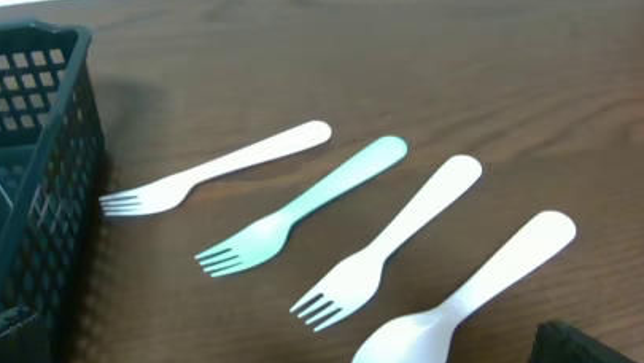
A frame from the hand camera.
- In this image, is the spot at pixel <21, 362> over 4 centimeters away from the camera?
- Yes
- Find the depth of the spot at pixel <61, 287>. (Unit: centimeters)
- 25.0 centimeters
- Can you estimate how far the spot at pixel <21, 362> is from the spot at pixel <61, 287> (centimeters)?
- 18.3 centimeters
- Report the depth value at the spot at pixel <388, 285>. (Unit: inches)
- 10.8 inches
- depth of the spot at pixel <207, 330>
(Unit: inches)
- 10.1 inches
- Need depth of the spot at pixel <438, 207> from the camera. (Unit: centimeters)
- 31.2 centimeters
